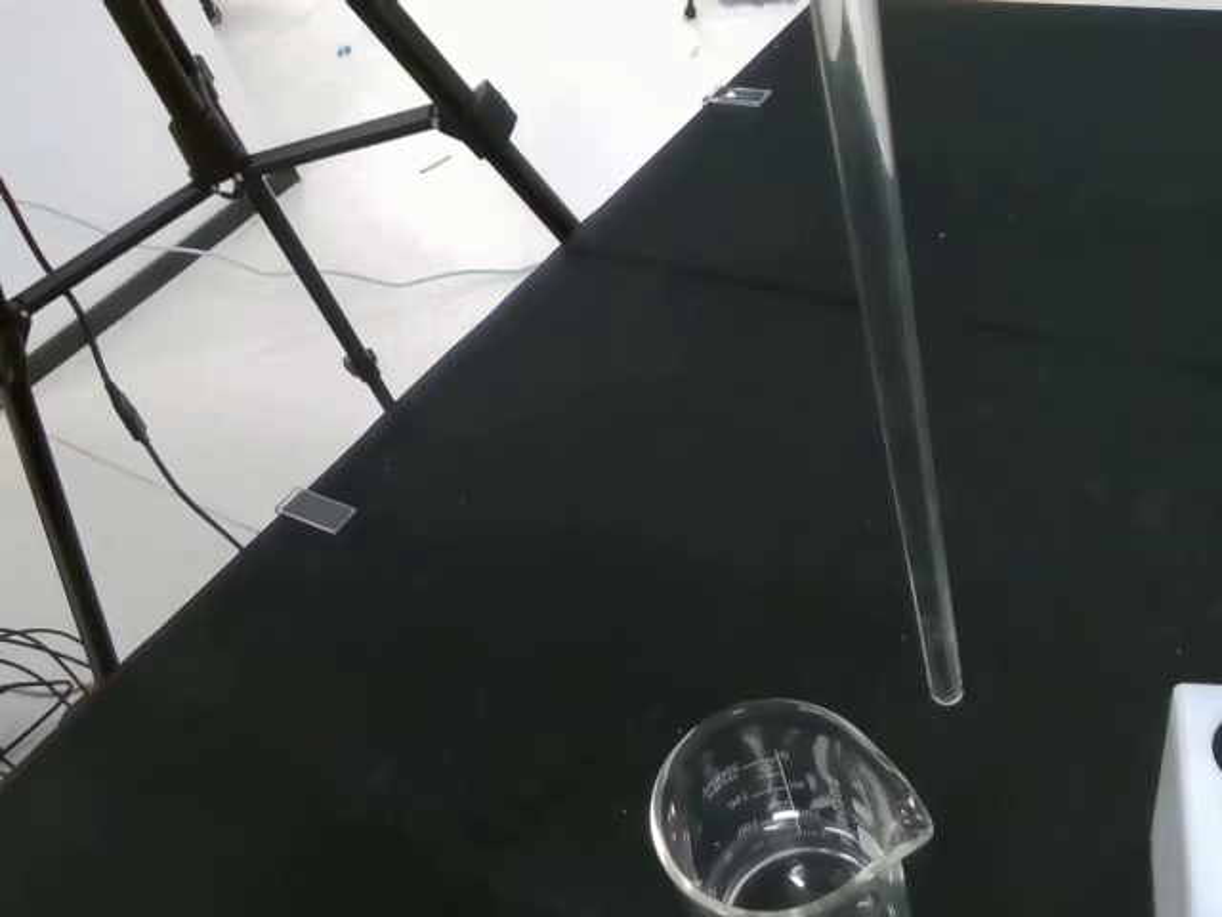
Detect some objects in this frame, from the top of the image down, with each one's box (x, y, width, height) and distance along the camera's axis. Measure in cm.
- black tripod: [0, 0, 579, 684]; 81.2 cm
- black cable: [0, 178, 242, 372]; 95.1 cm
- black cable: [0, 657, 76, 115]; 171.3 cm
- glass beaker: [649, 699, 285, 218]; 37.9 cm

